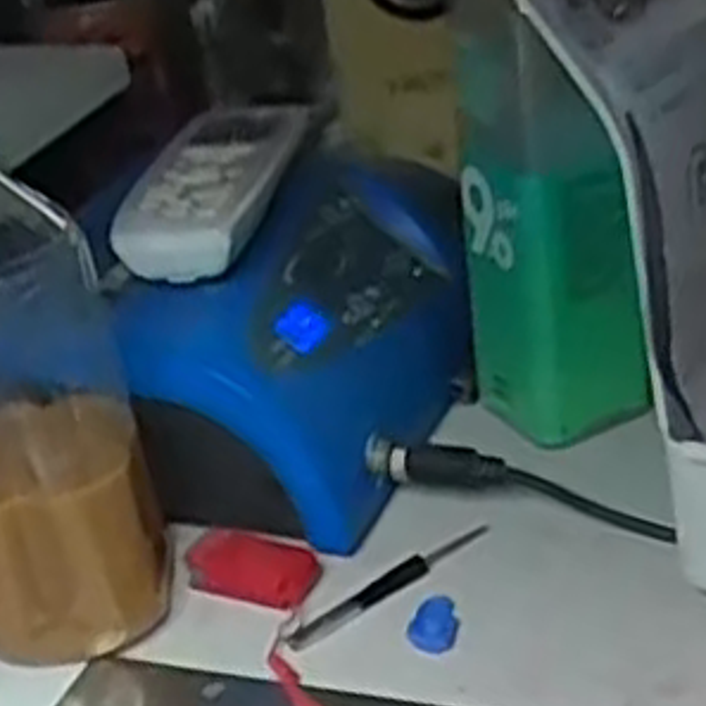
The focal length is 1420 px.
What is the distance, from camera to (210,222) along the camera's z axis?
1.708ft

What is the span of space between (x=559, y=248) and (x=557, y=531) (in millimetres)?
104

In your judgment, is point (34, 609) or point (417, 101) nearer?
point (34, 609)

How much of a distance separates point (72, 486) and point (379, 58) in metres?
0.35

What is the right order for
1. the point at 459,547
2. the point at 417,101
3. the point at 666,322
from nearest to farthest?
1. the point at 666,322
2. the point at 459,547
3. the point at 417,101

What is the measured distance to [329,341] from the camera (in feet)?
1.76

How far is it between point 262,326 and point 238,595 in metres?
0.10

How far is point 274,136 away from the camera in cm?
62.1

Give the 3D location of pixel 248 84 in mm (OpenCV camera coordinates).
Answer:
(-55, -141, 787)

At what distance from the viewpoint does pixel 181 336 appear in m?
0.51

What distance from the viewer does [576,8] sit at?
0.42 meters

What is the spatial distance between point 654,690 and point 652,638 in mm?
28

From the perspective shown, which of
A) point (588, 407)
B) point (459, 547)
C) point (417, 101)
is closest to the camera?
point (459, 547)

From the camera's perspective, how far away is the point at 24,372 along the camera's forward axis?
43.9 centimetres

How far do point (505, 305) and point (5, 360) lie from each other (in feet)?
0.66

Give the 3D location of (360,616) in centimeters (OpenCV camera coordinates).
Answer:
(0.2, 9.0, 47.7)

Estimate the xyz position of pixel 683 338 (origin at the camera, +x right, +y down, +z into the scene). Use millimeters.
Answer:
(101, -5, 431)

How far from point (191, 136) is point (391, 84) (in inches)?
5.86

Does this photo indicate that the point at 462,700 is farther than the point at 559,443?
No

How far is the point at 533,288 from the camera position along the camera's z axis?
0.54m

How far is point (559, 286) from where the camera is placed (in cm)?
53.6

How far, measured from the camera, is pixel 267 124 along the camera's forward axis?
2.070 ft
